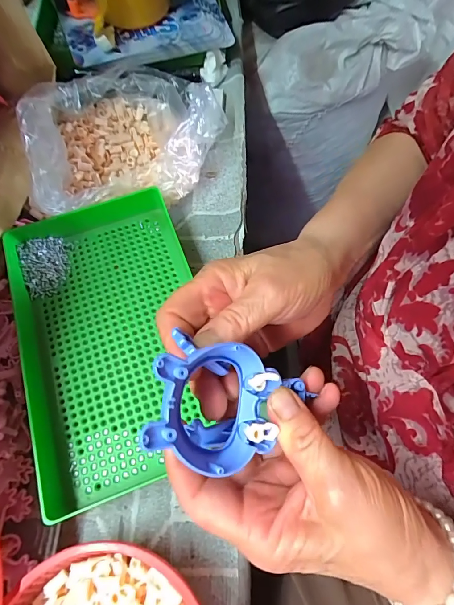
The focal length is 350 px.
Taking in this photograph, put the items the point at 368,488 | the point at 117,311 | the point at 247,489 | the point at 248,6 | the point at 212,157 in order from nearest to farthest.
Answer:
the point at 368,488 < the point at 247,489 < the point at 117,311 < the point at 212,157 < the point at 248,6

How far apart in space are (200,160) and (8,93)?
0.203m

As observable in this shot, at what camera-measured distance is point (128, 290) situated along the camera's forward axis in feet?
1.040

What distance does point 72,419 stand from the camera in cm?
27.4

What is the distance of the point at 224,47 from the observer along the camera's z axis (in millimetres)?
412

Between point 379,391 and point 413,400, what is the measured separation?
2.3 centimetres

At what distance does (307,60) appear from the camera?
526 mm

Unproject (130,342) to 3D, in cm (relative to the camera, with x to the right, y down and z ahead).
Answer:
(-8.2, 3.4, 29.7)

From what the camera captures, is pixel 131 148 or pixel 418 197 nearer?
pixel 418 197

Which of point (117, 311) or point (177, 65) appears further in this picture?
point (177, 65)

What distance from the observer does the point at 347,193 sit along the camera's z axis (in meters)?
0.289

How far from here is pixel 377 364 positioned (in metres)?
0.259

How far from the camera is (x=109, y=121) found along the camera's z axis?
14.69 inches

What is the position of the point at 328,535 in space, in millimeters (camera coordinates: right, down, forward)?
(46, 107, 159)

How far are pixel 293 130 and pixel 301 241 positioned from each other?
439 mm

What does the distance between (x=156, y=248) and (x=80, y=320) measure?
0.095 m

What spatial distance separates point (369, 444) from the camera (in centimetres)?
28.9

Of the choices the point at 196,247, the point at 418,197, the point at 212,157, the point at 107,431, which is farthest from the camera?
the point at 212,157

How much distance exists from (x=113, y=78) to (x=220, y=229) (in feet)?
0.635

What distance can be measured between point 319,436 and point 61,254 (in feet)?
0.923

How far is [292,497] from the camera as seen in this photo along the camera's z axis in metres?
0.169

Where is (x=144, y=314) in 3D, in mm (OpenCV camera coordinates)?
(-73, 11, 308)
